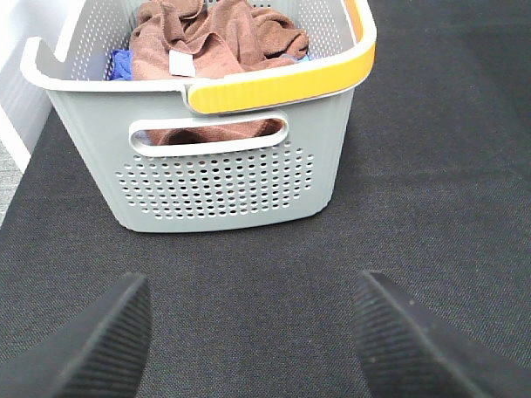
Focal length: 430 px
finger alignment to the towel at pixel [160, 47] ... 94 mm left; 50 mm up.
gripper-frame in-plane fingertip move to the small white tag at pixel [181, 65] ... 69 mm left; 32 mm up.
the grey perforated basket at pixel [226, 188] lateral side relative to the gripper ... Left.
